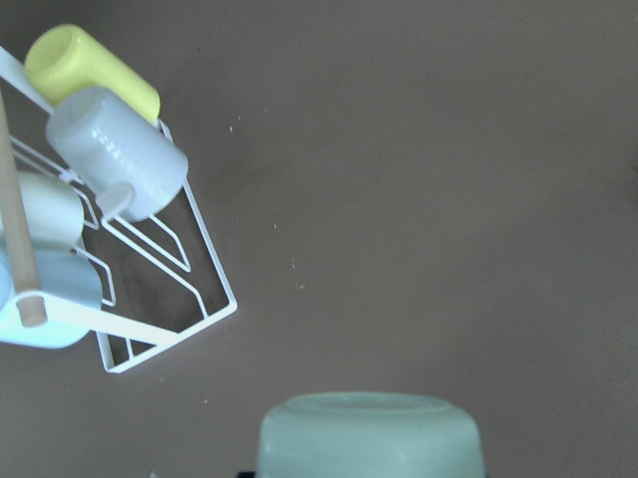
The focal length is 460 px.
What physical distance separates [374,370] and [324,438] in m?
0.282

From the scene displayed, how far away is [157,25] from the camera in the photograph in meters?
0.547

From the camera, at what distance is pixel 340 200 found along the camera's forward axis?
1.388 feet

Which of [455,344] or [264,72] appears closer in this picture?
[455,344]

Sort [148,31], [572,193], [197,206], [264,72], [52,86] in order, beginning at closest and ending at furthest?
1. [52,86]
2. [572,193]
3. [197,206]
4. [264,72]
5. [148,31]

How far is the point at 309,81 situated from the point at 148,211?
23.1 centimetres

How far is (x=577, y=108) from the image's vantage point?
1.313 ft

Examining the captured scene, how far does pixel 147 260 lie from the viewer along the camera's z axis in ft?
1.461

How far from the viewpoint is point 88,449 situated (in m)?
0.402

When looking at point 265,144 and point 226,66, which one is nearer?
point 265,144

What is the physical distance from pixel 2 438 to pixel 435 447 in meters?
0.477

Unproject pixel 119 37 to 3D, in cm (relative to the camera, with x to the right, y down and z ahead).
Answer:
(-24.3, -24.2, 55.5)

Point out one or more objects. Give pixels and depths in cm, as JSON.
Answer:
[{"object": "green cup", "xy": [369, 438], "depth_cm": 9.6}]

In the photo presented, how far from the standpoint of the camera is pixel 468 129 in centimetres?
41.7

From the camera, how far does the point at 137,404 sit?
405 millimetres

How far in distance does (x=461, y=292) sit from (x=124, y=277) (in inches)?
12.28

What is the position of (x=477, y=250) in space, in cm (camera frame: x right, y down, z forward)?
(13.0, 1.1, 38.1)

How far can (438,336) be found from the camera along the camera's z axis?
0.368 metres
